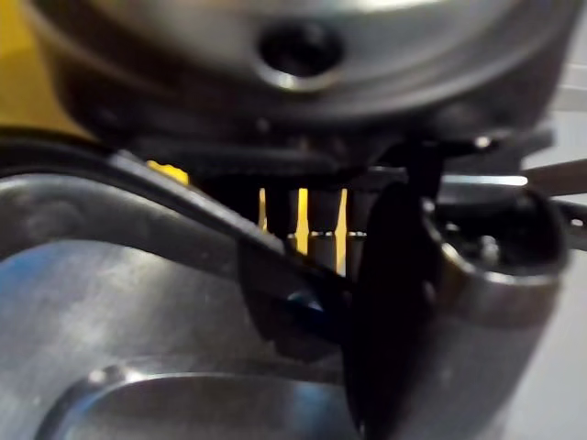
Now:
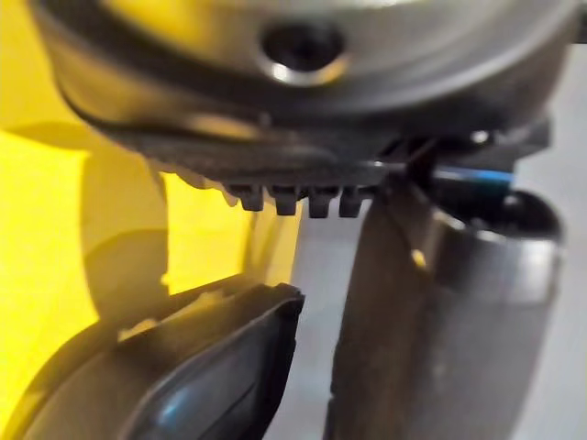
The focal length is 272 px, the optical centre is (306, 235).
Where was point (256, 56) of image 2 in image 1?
moved
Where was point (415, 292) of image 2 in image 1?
on the gripper
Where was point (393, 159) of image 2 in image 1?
on the gripper
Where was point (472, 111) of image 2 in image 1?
on the gripper
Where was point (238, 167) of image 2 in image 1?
on the gripper
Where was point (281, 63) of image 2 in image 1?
moved
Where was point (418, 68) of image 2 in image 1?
moved
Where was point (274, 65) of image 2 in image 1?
moved
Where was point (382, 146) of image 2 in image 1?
on the gripper
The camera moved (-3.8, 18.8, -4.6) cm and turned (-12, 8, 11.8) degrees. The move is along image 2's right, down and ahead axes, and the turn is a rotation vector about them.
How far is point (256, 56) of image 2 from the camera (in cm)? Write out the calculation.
Match in image 1: it moved, so can't triangulate
Estimated depth ≈ 4.2 cm
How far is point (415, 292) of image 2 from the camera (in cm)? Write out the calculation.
Match in image 1: it moves with the camera, so can't triangulate
Estimated depth ≈ 5.5 cm
